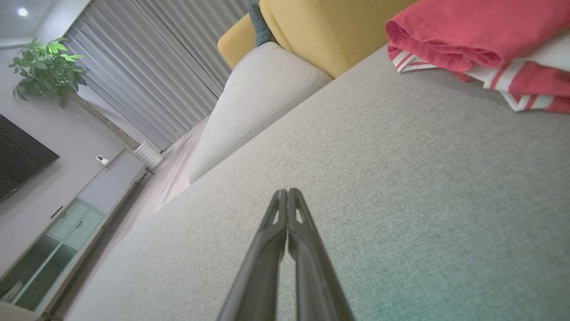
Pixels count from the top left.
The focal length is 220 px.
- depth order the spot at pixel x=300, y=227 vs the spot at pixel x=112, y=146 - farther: the spot at pixel x=112, y=146
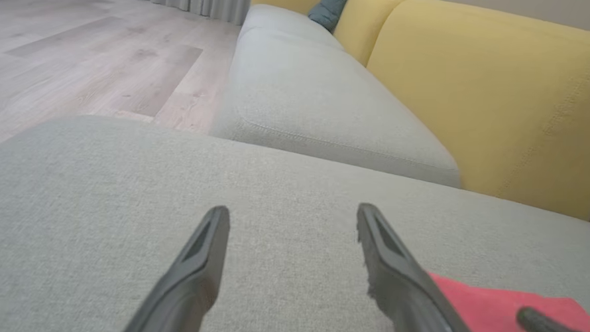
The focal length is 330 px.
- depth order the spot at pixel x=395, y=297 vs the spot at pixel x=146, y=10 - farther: the spot at pixel x=146, y=10
